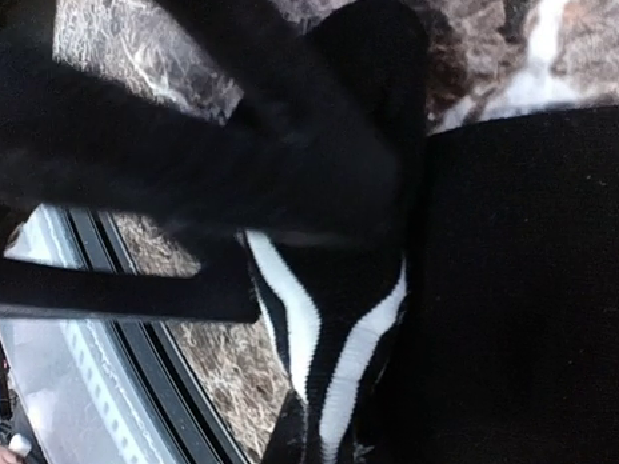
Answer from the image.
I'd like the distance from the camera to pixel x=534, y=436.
6.9 centimeters.
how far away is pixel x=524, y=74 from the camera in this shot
6.5 centimeters.
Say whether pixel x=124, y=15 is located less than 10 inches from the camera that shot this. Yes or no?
Yes.
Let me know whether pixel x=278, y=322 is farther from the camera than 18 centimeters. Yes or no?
No.
